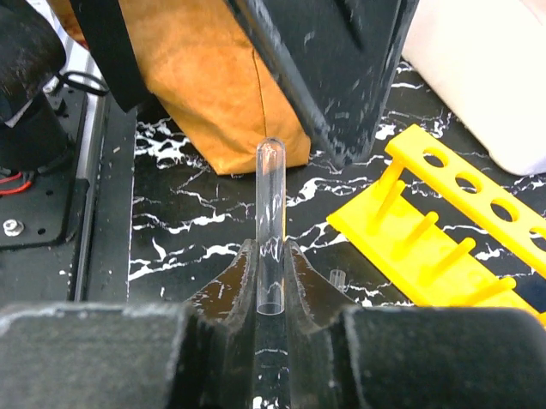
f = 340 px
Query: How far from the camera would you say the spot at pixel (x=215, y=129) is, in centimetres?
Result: around 32.3 centimetres
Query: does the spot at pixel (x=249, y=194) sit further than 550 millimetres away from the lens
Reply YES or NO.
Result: NO
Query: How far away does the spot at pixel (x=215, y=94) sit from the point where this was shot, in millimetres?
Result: around 303 millimetres
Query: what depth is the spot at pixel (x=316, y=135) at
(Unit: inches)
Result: around 4.1 inches
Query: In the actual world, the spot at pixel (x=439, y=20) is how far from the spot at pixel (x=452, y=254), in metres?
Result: around 0.342 metres
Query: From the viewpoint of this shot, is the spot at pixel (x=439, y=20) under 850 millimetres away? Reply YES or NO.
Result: YES
